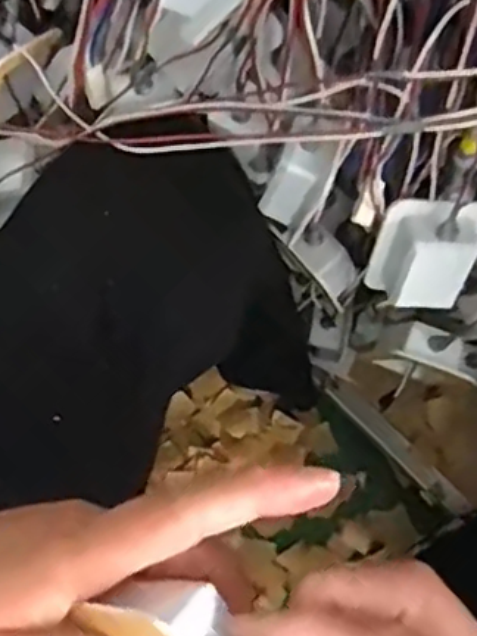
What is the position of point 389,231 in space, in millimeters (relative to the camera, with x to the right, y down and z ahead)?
(91, -52, 500)

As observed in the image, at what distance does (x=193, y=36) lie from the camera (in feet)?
1.387

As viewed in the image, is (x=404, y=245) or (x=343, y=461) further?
(x=343, y=461)

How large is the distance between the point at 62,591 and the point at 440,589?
0.347ft

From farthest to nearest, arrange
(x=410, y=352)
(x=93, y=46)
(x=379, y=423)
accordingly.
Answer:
(x=379, y=423)
(x=410, y=352)
(x=93, y=46)

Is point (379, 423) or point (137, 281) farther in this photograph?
point (379, 423)

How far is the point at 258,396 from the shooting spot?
102.1 cm

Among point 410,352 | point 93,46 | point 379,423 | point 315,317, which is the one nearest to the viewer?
point 93,46

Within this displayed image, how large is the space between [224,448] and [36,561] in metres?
0.786

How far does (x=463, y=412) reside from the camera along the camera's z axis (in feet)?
2.986

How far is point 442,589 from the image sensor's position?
0.765ft

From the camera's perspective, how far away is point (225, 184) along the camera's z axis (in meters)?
0.588

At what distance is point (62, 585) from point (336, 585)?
0.077 meters

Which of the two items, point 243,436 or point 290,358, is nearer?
point 290,358

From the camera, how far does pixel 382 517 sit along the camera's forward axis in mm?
993

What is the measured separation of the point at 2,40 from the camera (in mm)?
490

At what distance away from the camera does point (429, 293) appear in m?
0.513

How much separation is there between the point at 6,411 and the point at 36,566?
15.01 inches

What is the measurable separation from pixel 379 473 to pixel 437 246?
0.569 meters

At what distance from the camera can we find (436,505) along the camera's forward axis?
0.918 meters

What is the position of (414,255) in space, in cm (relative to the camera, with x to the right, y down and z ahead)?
(10.4, -3.7, 49.1)

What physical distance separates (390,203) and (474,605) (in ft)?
1.864

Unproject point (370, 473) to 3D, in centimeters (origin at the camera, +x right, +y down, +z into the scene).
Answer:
(16.0, 18.9, 101.1)
